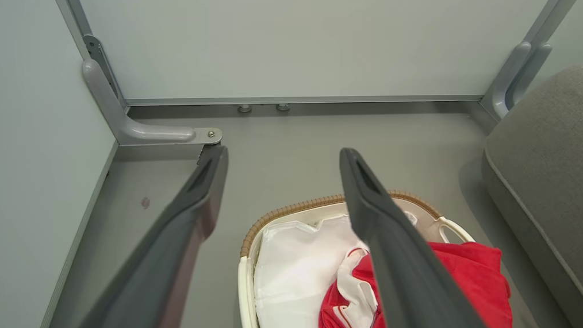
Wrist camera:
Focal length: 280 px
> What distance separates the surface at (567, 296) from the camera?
approx. 44.2 cm
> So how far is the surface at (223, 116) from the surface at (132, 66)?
approx. 25.1 cm
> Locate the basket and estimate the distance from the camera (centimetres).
(279, 213), 40.2 cm
